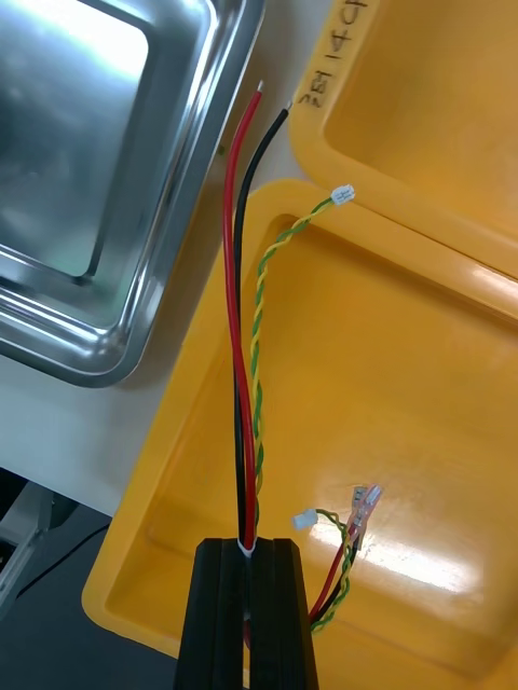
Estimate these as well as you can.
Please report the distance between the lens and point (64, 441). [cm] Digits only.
32.0
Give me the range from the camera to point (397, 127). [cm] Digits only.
22.7
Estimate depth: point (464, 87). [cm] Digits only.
21.7
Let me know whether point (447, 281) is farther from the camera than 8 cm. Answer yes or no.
Yes.
